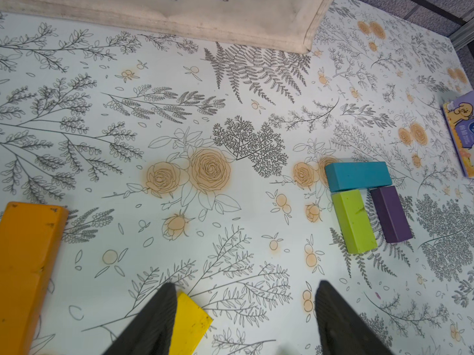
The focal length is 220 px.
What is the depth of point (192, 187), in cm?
19.3
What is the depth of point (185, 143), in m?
0.203
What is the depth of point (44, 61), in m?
0.179
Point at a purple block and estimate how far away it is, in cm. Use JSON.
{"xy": [397, 233], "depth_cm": 25.0}
